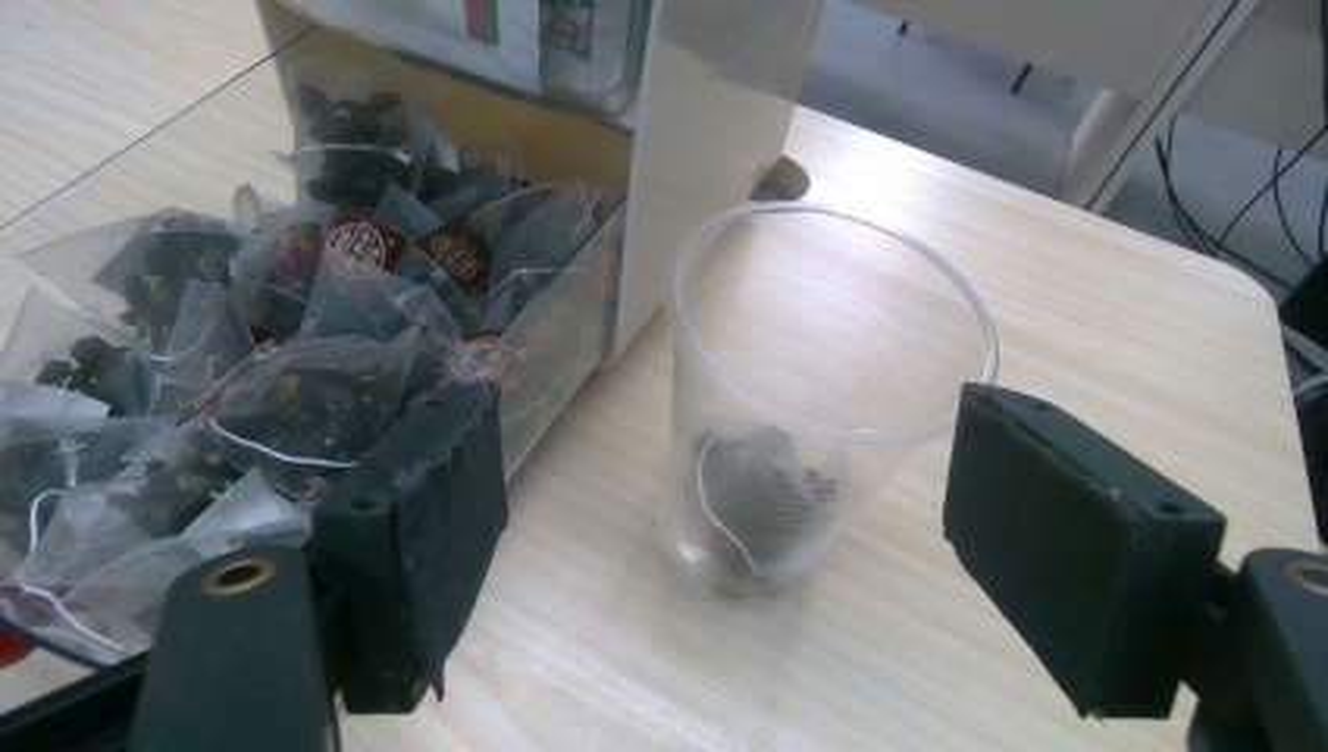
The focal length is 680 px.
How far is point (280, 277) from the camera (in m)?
0.180
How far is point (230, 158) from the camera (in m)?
0.194
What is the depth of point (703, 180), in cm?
21.9
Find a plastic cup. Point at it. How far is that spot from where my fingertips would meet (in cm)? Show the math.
Where the fingertips would meet: pixel (716, 415), depth ~ 11.2 cm
Plastic cup: pixel (837, 333), depth ~ 18.1 cm
Ahead = object depth - fingertip depth = 18.1 - 11.2 = 6.9 cm
Right of the fingertips ~ 3.8 cm
Down from the fingertips ~ -1.8 cm
Total distance = sqrt(ahead**2 + right**2 + down**2) = sqrt(6.9**2 + 3.8**2 + (-1.8)**2) = 8.1 cm
